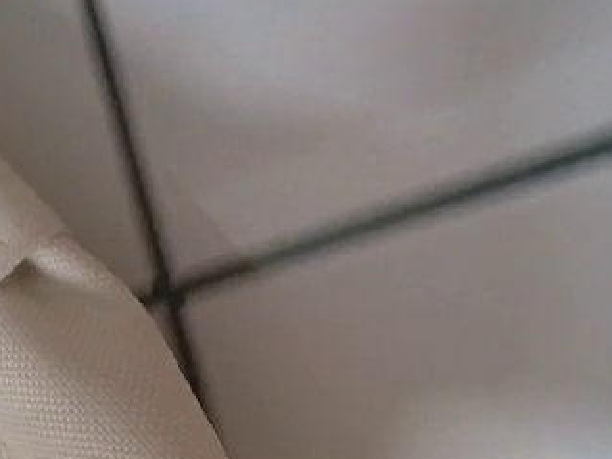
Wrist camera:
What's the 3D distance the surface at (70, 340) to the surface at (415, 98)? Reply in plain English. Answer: 6.5 cm or so.
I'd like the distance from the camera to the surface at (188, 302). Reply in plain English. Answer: The surface at (188, 302) sits about 13.4 cm away.
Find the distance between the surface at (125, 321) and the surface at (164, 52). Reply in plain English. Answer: Around 5.3 cm, point to point.
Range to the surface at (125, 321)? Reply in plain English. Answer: I'd say 11.0 cm.
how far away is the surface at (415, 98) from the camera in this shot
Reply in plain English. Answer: Roughly 12.4 cm from the viewpoint.
